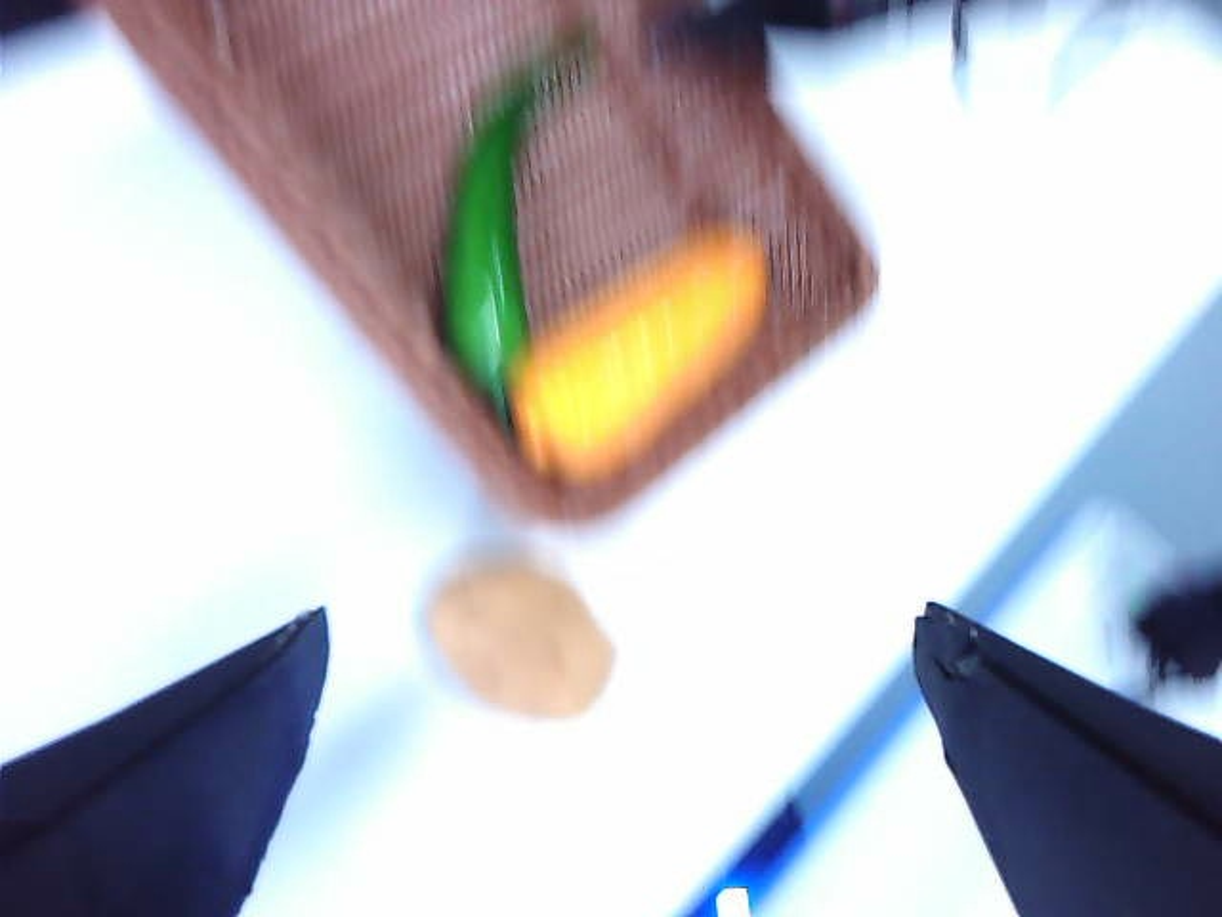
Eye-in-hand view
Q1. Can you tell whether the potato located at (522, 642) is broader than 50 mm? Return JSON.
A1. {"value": true}

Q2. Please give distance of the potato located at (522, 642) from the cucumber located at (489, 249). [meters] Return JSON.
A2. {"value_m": 0.173}

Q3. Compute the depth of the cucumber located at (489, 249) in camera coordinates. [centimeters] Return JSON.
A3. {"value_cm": 36.3}

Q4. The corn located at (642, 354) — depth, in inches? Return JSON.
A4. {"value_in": 14.3}

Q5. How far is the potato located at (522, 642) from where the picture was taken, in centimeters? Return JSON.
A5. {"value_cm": 38.9}

